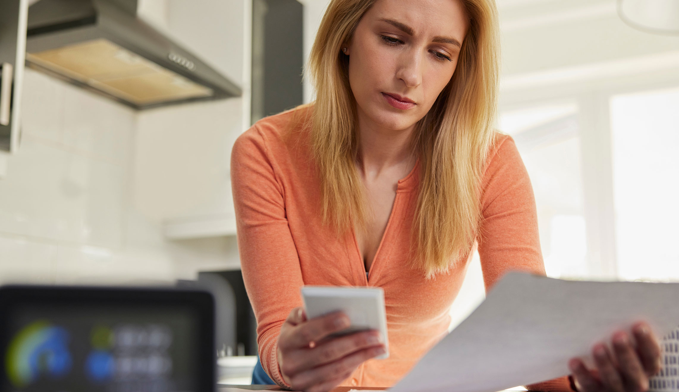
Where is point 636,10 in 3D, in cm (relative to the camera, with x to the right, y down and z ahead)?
(90, -56, 171)

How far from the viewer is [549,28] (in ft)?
10.3

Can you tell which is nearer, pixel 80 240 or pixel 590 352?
pixel 590 352

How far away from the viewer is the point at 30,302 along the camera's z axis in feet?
0.88

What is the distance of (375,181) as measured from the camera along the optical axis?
1.18 meters

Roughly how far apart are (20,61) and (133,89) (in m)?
0.85

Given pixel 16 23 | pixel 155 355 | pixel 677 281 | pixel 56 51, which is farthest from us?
pixel 56 51

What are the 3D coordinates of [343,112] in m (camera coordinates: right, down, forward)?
(0.01, -0.17, 1.17)

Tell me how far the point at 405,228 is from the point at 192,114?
1.97 meters

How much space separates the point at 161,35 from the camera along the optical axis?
2.27 m

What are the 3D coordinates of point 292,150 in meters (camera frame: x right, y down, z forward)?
(-0.09, -0.09, 1.13)

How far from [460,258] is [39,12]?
1.84 m

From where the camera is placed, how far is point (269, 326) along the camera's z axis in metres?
0.88

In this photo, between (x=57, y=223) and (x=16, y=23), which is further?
(x=57, y=223)

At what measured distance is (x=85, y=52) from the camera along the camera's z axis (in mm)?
2199

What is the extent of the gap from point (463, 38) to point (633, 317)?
2.22 ft

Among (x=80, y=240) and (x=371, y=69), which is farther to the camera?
(x=80, y=240)

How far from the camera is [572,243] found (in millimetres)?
3107

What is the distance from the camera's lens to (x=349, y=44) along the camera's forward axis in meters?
1.14

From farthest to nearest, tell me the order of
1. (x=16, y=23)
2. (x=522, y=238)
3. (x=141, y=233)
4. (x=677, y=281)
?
1. (x=141, y=233)
2. (x=16, y=23)
3. (x=522, y=238)
4. (x=677, y=281)

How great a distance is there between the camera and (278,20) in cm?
297

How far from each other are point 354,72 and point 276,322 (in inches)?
19.6

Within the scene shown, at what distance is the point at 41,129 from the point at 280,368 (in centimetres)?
210
